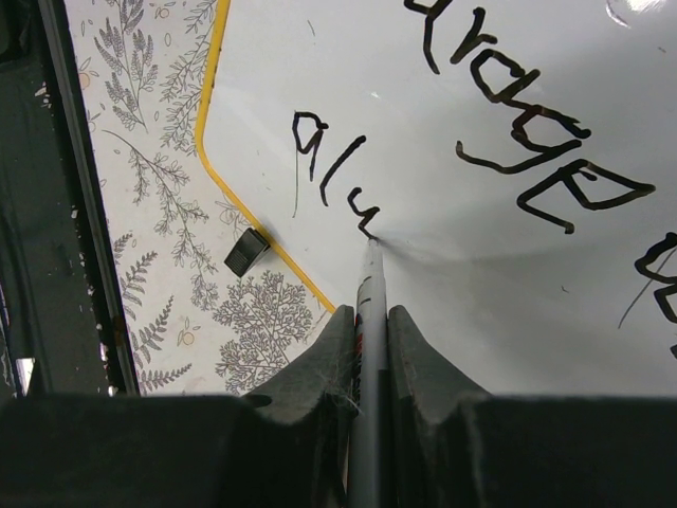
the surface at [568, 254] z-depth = 0.136m
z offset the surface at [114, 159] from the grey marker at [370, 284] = 0.142m
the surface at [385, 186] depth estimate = 0.174m
